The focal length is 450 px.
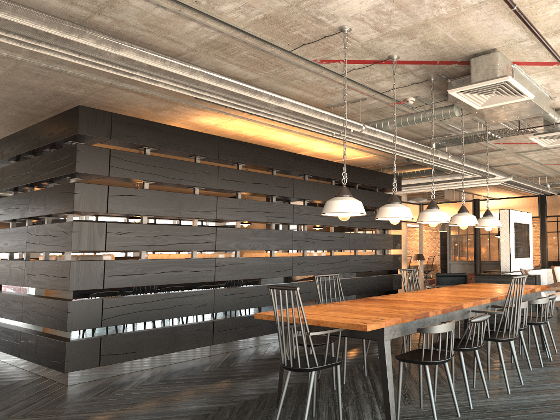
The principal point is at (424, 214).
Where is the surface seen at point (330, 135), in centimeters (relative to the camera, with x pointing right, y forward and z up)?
(-118, 570, 99)

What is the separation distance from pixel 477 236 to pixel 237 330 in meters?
8.32

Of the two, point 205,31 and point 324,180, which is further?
point 324,180

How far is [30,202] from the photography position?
16.7 feet

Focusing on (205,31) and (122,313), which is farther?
(122,313)

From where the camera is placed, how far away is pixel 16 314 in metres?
5.11

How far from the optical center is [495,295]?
4824 mm

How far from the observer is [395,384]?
4337mm

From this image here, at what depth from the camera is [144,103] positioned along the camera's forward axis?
558 cm

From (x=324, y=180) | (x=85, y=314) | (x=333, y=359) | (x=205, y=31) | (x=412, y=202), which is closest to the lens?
(x=333, y=359)

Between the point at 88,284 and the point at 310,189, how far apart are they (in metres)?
3.16

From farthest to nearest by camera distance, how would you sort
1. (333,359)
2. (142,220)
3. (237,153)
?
(237,153)
(142,220)
(333,359)

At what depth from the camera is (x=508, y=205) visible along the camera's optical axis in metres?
12.7

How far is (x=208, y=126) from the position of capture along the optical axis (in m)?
6.60

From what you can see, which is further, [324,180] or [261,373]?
[324,180]

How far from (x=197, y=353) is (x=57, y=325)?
145 cm

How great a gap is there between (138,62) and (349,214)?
6.58 ft

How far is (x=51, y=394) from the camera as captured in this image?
4.12 metres

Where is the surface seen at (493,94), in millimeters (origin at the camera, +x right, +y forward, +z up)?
(644, 4256, 1125)

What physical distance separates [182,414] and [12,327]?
10.8ft

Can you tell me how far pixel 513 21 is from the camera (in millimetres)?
3658

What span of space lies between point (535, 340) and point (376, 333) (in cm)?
244

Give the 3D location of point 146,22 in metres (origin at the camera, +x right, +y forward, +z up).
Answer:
(-2.22, 3.62, 1.53)
